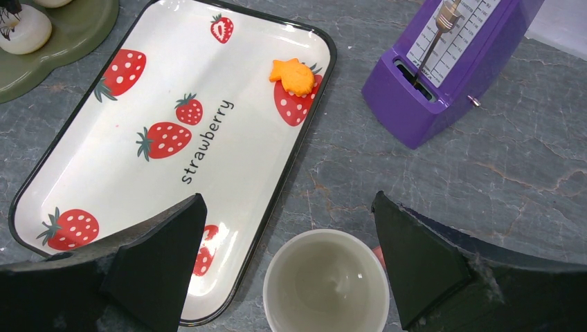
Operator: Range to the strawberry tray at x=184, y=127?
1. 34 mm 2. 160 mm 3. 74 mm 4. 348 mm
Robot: 4
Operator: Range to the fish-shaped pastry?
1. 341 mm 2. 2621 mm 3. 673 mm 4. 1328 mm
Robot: 1
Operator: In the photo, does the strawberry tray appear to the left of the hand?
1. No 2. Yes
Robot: 2
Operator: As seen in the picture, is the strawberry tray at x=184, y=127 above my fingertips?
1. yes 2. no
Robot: 1
